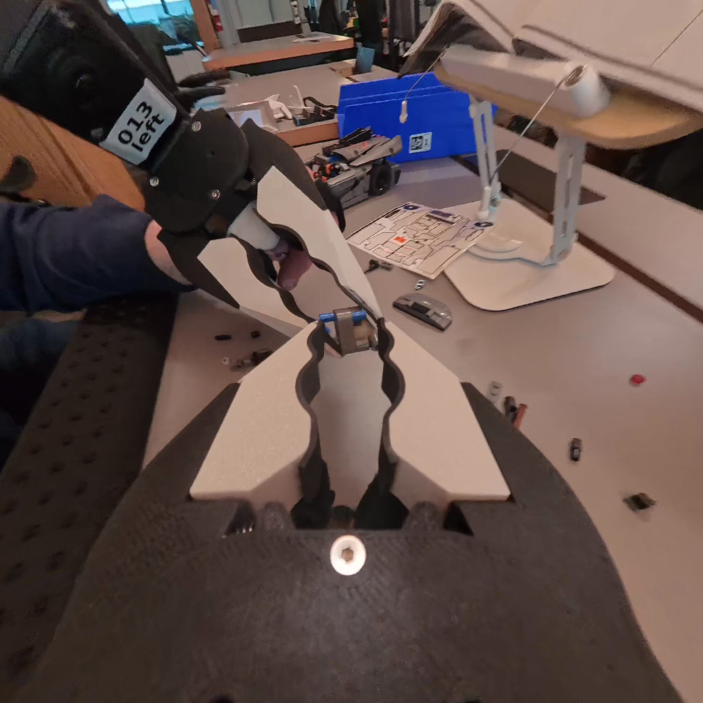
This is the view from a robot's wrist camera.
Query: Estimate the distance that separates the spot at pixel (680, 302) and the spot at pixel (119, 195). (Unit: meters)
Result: 1.014
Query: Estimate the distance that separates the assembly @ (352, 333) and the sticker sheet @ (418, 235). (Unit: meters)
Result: 0.309
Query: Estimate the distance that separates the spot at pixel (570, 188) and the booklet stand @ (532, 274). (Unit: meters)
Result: 0.092
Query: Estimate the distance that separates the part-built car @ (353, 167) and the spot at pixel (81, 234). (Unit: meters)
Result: 0.367
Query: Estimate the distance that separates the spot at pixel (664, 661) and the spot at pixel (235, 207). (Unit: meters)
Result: 0.329
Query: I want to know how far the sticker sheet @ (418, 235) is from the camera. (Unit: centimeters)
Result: 40.8
